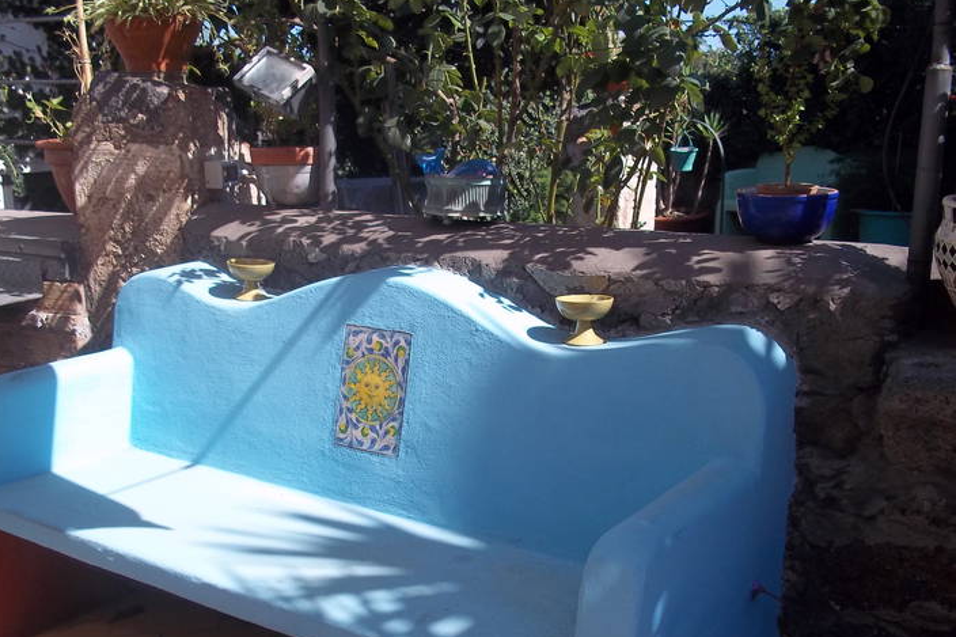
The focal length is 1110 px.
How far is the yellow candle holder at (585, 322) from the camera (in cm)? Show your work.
Edge pixels: (555, 302), (614, 302)
True size ~ 13.3 cm
Size in the image = 614 - 555 = 59 px
Depth = focal length * true size / size in the image = 1110 * 13.3 / 59 = 250.2 cm
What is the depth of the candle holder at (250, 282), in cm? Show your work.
Edge pixels: (226, 264), (275, 264)
True size ~ 13.4 cm
Size in the image = 275 - 226 = 49 px
Depth = focal length * true size / size in the image = 1110 * 13.4 / 49 = 303.6 cm
